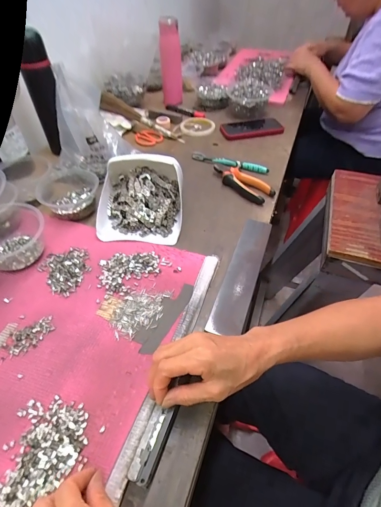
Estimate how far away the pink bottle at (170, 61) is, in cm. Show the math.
Edge pixels: (168, 16), (173, 105)
Real span parallel to the image plane ~ 26.8 cm
Apparent span = sqrt((173 - 168)**2 + (105 - 16)**2) = 89 px
Focal length ~ 290 px
Distance = focal length * real span / apparent span = 290 * 26.8 / 89 = 87.3 cm
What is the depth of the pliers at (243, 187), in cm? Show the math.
Edge pixels: (213, 165), (273, 196)
Real span parallel to the image plane ~ 14.5 cm
Apparent span = sqrt((273 - 213)**2 + (196 - 165)**2) = 68 px
Distance = focal length * real span / apparent span = 290 * 14.5 / 68 = 61.8 cm
